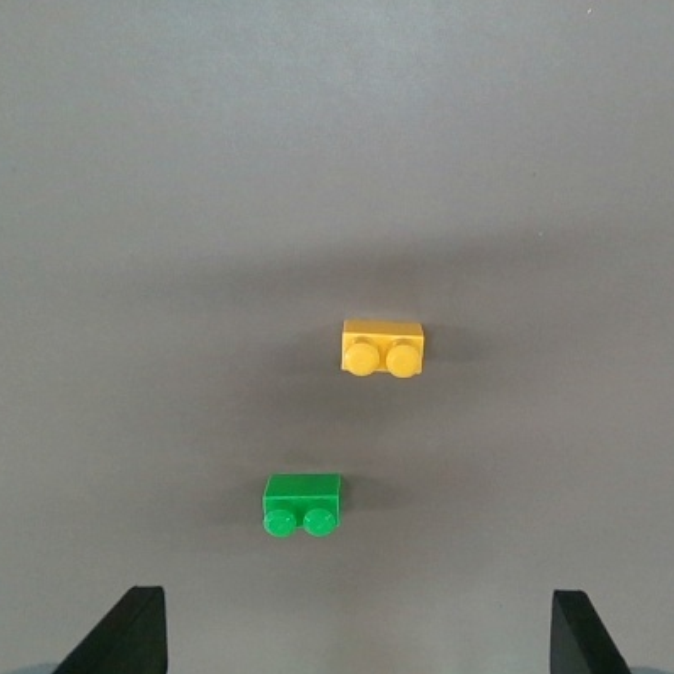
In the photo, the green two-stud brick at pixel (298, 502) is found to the left of the gripper.
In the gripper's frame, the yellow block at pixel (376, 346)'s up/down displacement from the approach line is 0.041 m up.
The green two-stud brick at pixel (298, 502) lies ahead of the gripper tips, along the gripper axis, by 0.375 m.
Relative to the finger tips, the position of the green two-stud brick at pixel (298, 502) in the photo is higher.
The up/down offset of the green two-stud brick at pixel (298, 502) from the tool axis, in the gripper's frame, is 0.091 m down.
